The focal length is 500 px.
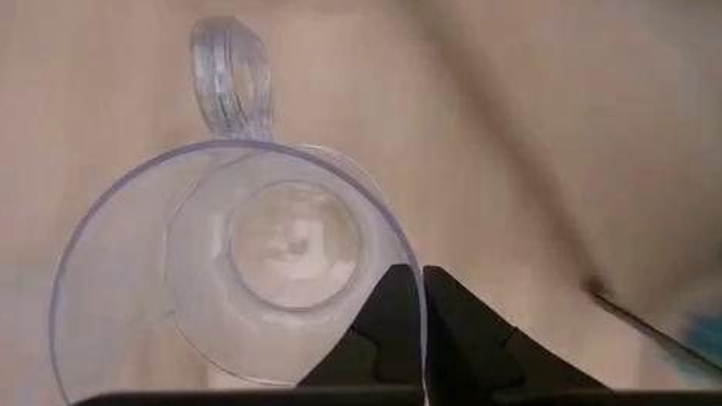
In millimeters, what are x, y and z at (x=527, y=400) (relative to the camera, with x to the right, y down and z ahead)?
(18, 21, 53)

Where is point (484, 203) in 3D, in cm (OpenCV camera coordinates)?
(7.4, 0.0, 29.5)

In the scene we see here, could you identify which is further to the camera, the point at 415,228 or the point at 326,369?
the point at 415,228

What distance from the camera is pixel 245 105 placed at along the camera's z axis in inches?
10.94

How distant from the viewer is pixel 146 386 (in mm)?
295

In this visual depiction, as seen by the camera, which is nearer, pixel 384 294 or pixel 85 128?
pixel 384 294

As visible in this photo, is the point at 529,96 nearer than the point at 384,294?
No

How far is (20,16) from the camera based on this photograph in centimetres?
26.6

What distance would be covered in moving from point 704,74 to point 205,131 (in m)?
0.27

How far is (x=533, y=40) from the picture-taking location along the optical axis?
242mm

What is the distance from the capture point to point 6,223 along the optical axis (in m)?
0.28

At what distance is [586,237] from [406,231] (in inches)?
3.92

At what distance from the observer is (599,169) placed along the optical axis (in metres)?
0.26

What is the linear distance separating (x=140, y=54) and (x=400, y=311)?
24.9 centimetres

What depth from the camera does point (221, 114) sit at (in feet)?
0.91

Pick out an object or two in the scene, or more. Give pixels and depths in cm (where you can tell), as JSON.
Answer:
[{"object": "clear mug", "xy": [237, 266]}, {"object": "handle", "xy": [232, 74], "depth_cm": 27.5}]

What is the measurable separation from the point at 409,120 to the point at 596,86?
0.10 m

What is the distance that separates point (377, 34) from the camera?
0.28 m
